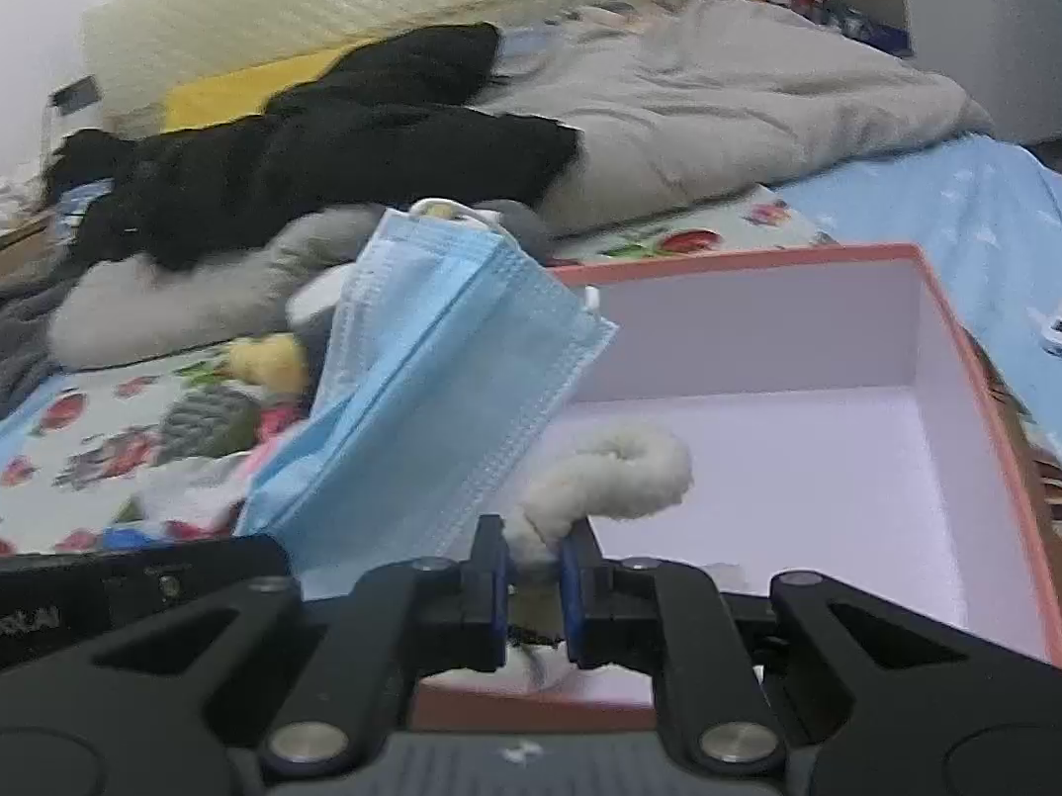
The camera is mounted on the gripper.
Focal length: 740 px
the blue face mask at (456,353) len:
107 mm
